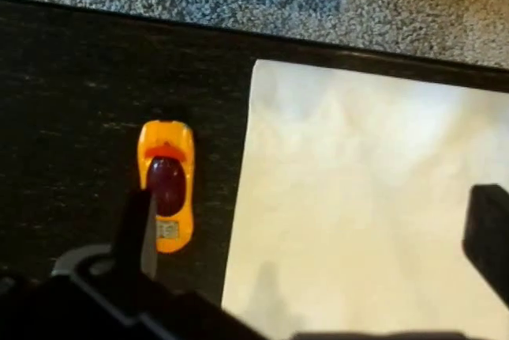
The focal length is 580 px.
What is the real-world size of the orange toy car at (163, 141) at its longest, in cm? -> around 7.2 centimetres
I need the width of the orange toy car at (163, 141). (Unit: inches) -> Something like 1.1 inches.
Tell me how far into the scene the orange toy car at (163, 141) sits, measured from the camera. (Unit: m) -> Roughly 0.309 metres.
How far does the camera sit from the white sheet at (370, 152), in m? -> 0.315 metres or so.
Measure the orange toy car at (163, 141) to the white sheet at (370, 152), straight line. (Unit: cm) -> Looks like 11.2 centimetres.
